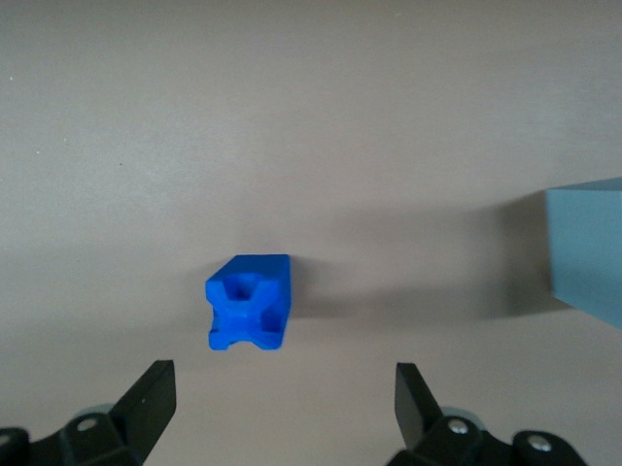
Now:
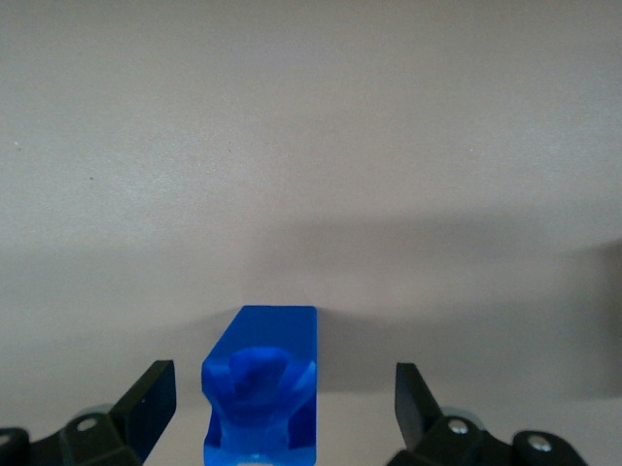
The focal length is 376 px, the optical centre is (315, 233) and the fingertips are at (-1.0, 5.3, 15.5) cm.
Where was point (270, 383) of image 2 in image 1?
[251, 294]
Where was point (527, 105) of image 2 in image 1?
[439, 101]
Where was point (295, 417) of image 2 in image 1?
[267, 313]
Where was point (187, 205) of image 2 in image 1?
[191, 182]
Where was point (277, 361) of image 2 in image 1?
[254, 280]
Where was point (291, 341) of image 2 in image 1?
[267, 271]
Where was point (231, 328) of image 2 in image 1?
[225, 266]
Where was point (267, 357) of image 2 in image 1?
[250, 279]
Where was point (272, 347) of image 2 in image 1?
[254, 273]
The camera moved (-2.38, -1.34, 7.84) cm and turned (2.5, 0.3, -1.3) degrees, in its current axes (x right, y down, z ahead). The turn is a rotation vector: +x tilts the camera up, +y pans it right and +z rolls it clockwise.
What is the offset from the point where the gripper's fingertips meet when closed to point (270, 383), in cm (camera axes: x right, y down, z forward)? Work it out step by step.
Same point in image 1: (251, 294)
Lens distortion: small
With the camera's turn undone = (251, 294) rotated by (-2.5, -0.3, 1.3) degrees = (247, 310)
Disparity in y = 310 - 383 = -73 px
Pixels from centre = 310 - 233 = 77 px
Depth = (focal length · move down - pixels from centre · move ahead) / disparity = (376 · (-1.34) - 77 · 7.84) / (-73) = (-503.84 - 603.68) / (-73) = -1107.52 / (-73) = 15.2 cm
Right of the camera = (x - centre x) · depth / focal length = (270 - 315) · 15.2 / 376 = -1.8 cm
Down from the camera = (y - centre y) · depth / focal length = (383 - 233) · 15.2 / 376 = 6.1 cm
From the fingertips = (right, down, depth) - fingertips = (-1.8, 6.1, 15.2) - (-1.0, 5.3, 15.5) = (-0.8, 0.8, -0.3) cm
Would the fingertips close on that exact spot? yes
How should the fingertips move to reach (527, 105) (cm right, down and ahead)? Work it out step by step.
Same point in image 1: (439, 101)
Lens distortion: small
With the camera's turn undone = (439, 101) rotated by (-2.5, -0.3, 1.3) degrees = (438, 122)
Disparity in x = 438 - 527 = -89 px
Pixels from centre = 438 - 315 = 123 px
Depth = (focal length · move right - pixels from centre · move ahead) / disparity = (376 · (-2.38) - 123 · 7.84) / (-89) = (-894.88 - 964.32) / (-89) = -1859.2 / (-89) = 20.9 cm
Right of the camera = (x - centre x) · depth / focal length = (527 - 315) · 20.9 / 376 = 11.8 cm
Down from the camera = (y - centre y) · depth / focal length = (105 - 233) · 20.9 / 376 = -7.1 cm
From the fingertips = (right, down, depth) - fingertips = (11.8, -7.1, 20.9) - (-1.0, 5.3, 15.5) = (12.8, -12.4, 5.4) cm
Would the fingertips close on that exact spot? no
